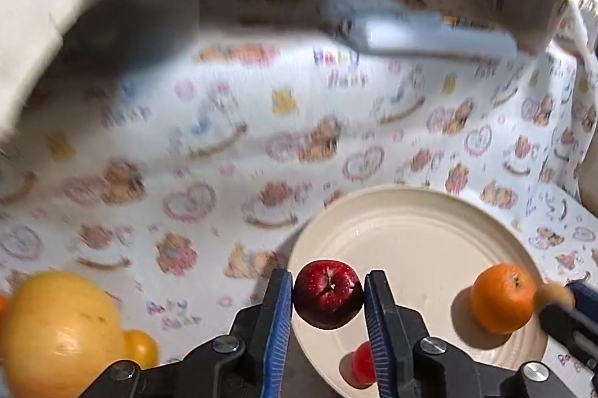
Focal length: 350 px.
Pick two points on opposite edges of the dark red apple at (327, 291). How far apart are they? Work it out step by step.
Actual size ≈ 2.7 cm
Edge pixels: (327, 259), (327, 330)
Size in pixels = 330 - 259 = 71 px
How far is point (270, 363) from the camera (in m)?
0.076
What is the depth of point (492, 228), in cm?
27.4
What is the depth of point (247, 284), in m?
0.242
